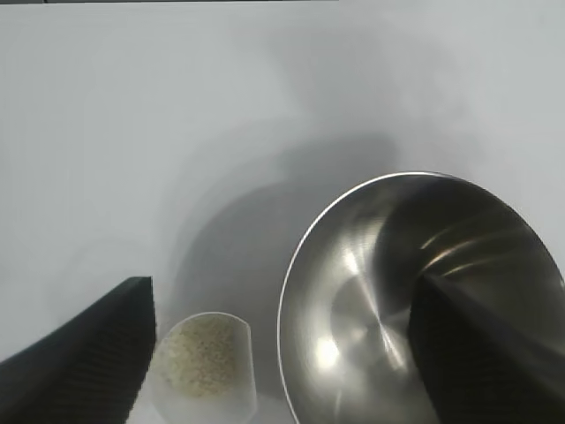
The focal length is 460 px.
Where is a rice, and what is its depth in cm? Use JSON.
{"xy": [195, 357], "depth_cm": 34.9}
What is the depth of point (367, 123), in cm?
42.2
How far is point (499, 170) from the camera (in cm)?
44.5
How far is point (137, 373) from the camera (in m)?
0.11
